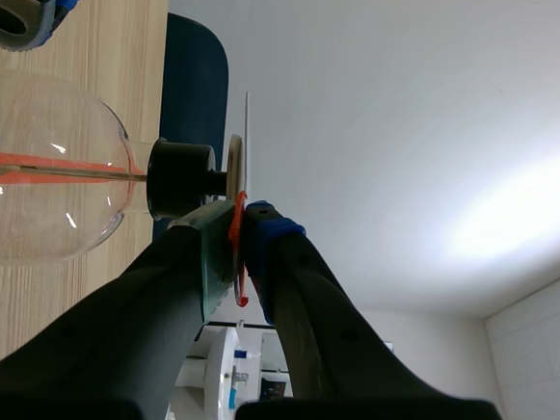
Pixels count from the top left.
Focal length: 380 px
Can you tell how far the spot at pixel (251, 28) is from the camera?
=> Approximately 0.95 m.
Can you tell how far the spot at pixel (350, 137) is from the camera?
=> Approximately 1.25 m.
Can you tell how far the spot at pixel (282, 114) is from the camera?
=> Approximately 1.18 m.
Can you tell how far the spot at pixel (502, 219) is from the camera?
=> Approximately 1.57 m.
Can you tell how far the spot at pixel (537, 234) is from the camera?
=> Approximately 1.65 m.
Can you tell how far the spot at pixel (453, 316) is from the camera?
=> Approximately 2.58 m.
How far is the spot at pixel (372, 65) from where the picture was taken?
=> Estimated at 1.02 m.
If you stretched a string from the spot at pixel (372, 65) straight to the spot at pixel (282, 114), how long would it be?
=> Looks like 0.31 m.
